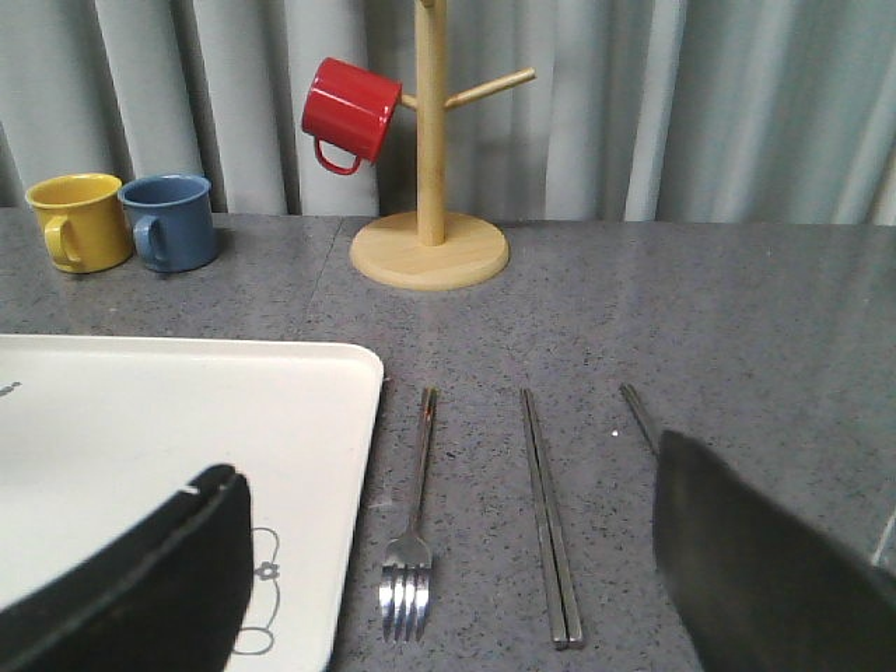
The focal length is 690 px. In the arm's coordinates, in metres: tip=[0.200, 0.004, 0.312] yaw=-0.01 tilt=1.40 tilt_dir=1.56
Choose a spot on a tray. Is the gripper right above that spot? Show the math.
Tray: at (109, 420)
Where the gripper would land: below the picture
Gap right in the picture ≈ -0.222 m
Gap up in the picture ≈ 0.259 m
Picture right, in the arm's axes = (cos(yaw), sin(yaw)) = (cos(-0.01), sin(-0.01)) = (1.000, -0.010)
Picture up, in the arm's axes = (-sin(yaw), cos(yaw)) = (0.010, 1.000)
Move = gap right × picture right + gap up × picture up = -0.222 × (1.000, -0.010) + 0.259 × (0.010, 1.000) = (-0.219, 0.261) m
New position = tip + move = (0.200, 0.004) + (-0.219, 0.261) = (-0.019, 0.265) m
Length of the move = √((-0.219)² + 0.261²) = 0.341 m
Lined up (within 0.02 m)? 0.341 ≥ 0.02, so no
